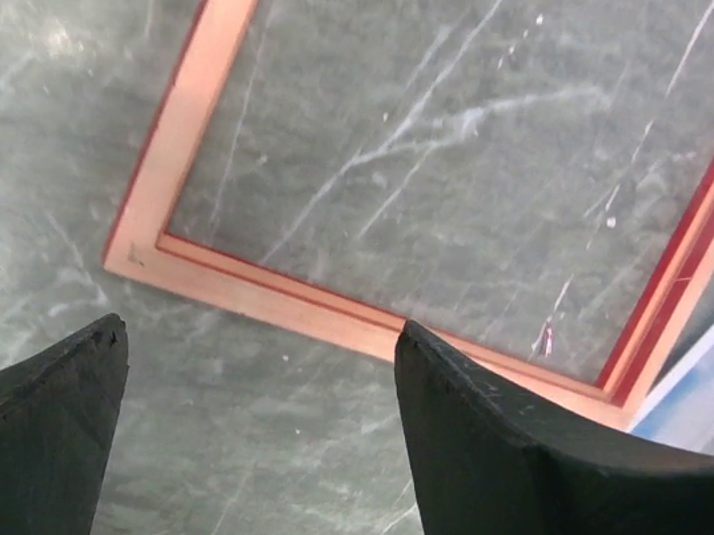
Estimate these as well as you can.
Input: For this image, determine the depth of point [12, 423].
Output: About 7.9 centimetres
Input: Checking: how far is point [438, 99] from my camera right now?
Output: About 28.2 centimetres
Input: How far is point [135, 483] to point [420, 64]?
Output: About 24.3 centimetres
